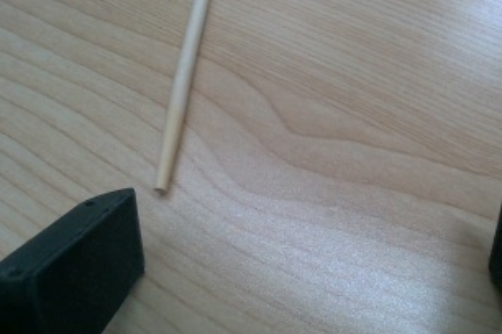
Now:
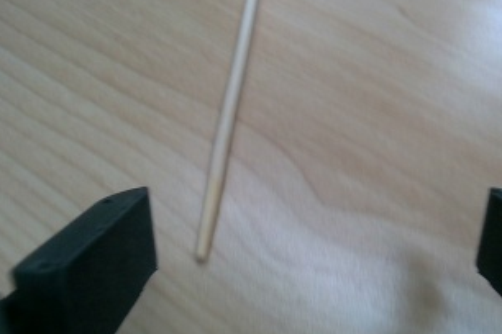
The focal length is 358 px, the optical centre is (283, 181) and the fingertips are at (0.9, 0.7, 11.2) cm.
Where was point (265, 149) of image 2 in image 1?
[229, 82]
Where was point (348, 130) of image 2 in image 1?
[318, 58]
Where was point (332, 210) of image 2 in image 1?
[303, 138]
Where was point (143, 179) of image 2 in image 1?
[108, 123]
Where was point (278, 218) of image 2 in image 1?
[242, 149]
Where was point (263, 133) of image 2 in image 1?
[226, 66]
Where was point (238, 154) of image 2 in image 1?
[201, 88]
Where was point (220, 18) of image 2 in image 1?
out of view
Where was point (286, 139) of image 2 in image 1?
[251, 71]
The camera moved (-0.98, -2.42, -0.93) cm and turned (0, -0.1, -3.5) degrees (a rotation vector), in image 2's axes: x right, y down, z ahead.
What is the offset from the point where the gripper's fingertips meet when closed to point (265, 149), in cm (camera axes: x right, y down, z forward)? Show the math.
Match in image 1: (229, 82)
Lens distortion: small
With the camera's turn undone = (229, 82) rotated by (0, 0.1, 3.5) degrees = (236, 79)
Parallax in y = 79 − 149 = -70 px
Pixels from centre = 79 − 181 = -102 px
Depth = (focal length × move down − pixels from centre × move ahead) ÷ parallax = (358 × (-2.42) − (-102) × (-0.93)) ÷ (-70) = (-866.36 − 94.86) ÷ (-70) = -961.22 ÷ (-70) = 13.7 cm
Right of the camera = (x − centre x) × depth ÷ focal length = (265 − 283) × 13.7 ÷ 358 = -0.7 cm
Down from the camera = (y − centre y) × depth ÷ focal length = (149 − 181) × 13.7 ÷ 358 = -1.2 cm
Offset = (right, down, depth) − fingertips = (-0.7, -1.2, 13.7) − (0.9, 0.7, 11.2) = (-1.6, -1.9, 2.5) cm
Between the fingers? no
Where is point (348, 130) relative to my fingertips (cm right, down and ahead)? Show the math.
Match in image 1: (318, 58)
Lens distortion: small
With the camera's turn undone = (318, 58) rotated by (0, 0.1, 3.5) degrees = (326, 60)
Parallax in y = 60 − 130 = -70 px
Pixels from centre = 60 − 181 = -121 px
Depth = (focal length × move down − pixels from centre × move ahead) ÷ parallax = (358 × (-2.42) − (-121) × (-0.93)) ÷ (-70) = (-866.36 − 112.53) ÷ (-70) = -978.89 ÷ (-70) = 14.0 cm
Right of the camera = (x − centre x) × depth ÷ focal length = (348 − 283) × 14.0 ÷ 358 = 2.5 cm
Down from the camera = (y − centre y) × depth ÷ focal length = (130 − 181) × 14.0 ÷ 358 = -2.0 cm
Offset = (right, down, depth) − fingertips = (2.5, -2.0, 14.0) − (0.9, 0.7, 11.2) = (1.6, -2.7, 2.8) cm
Between the fingers? no
